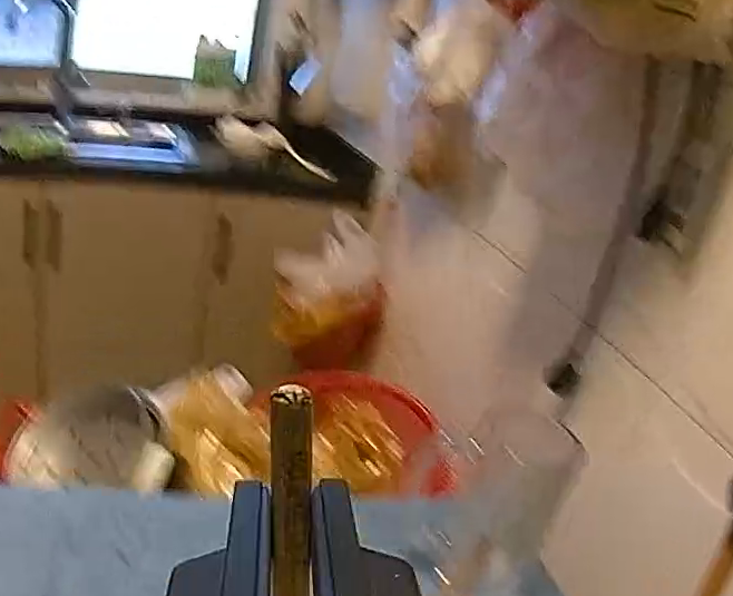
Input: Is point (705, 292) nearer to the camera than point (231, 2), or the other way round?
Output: point (705, 292)
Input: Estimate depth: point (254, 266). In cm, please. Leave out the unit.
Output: 150
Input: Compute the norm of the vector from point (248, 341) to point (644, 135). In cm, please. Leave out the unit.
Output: 110
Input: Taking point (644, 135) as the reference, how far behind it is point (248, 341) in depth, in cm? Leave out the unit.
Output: 91
